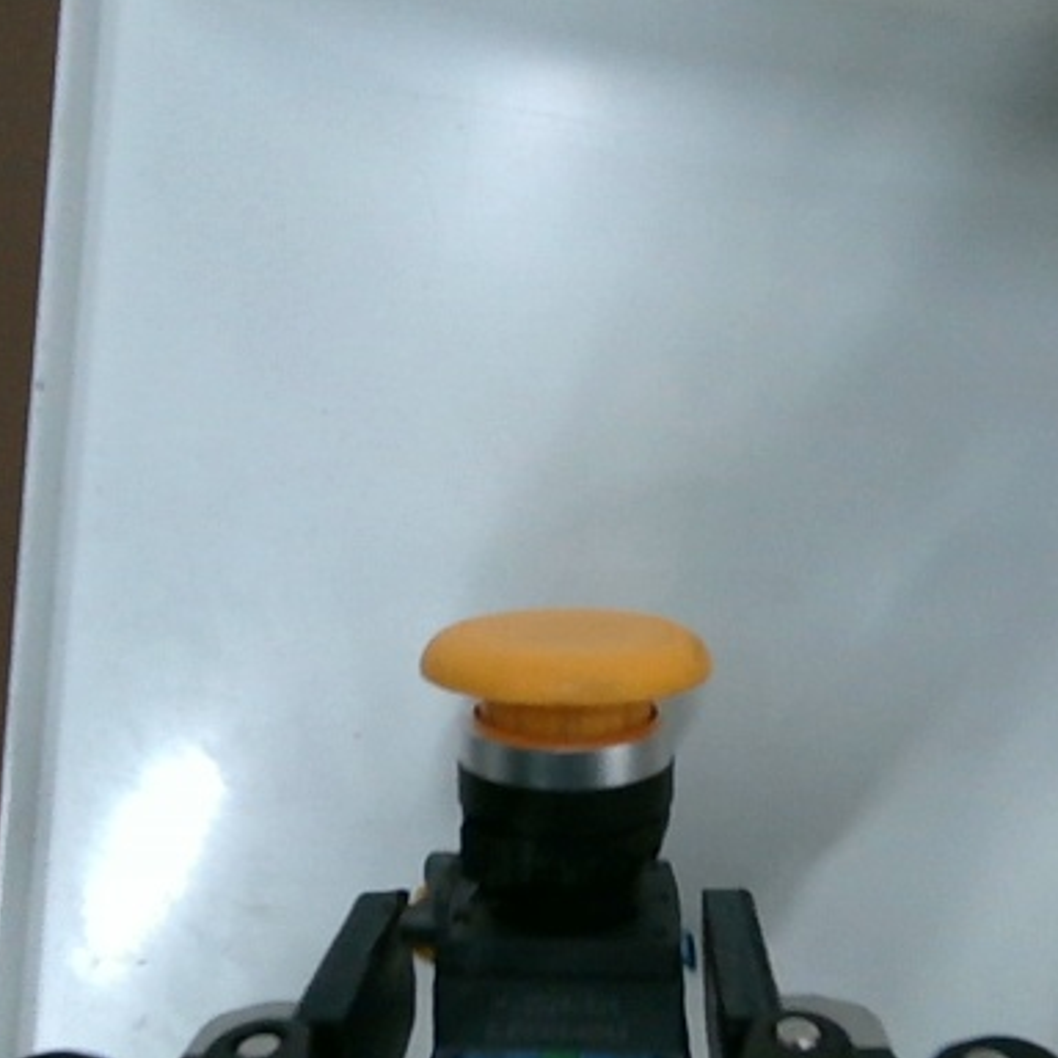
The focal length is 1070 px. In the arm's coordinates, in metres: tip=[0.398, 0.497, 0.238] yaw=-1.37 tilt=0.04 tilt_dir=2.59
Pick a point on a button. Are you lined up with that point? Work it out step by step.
Button: at (566, 676)
Where the gripper would land: (553, 943)
Gap right in the picture ≈ 0.004 m
Gap up in the picture ≈ 0.046 m
Picture right, in the arm's axes = (cos(yaw), sin(yaw)) = (cos(-1.37), sin(-1.37)) = (0.199, -0.980)
Picture up, in the arm's axes = (-sin(yaw), cos(yaw)) = (0.980, 0.199)
Move = gap right * picture right + gap up * picture up = 0.004 * (0.199, -0.980) + 0.046 * (0.980, 0.199) = (0.046, 0.005) m
Target = tip + move = (0.398, 0.497) + (0.046, 0.005) = (0.444, 0.502) m
Distance to move = sqrt(0.046^2 + 0.005^2) = 0.046 m
Lined up (within 0.02 m)? 0.046 >= 0.02, so no
